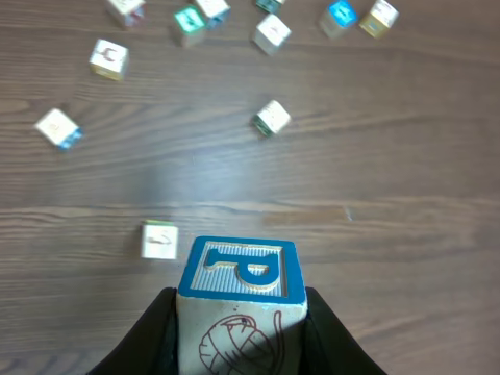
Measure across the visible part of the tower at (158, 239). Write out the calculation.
True size ≈ 3.3 cm
Endpoints: (141, 239), (177, 239)
Apparent size = 177 − 141 = 36 px
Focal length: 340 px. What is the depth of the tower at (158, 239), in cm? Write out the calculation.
Distance = focal length × true size ÷ apparent size = 340 × 3.3 ÷ 36 = 31.2 cm
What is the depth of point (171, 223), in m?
0.405
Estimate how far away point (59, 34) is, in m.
0.398
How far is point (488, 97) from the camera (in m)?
0.528
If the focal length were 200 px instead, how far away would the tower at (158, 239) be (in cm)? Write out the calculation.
Distance = focal length × true size ÷ apparent size = 200 × 3.3 ÷ 36 = 18.3 cm
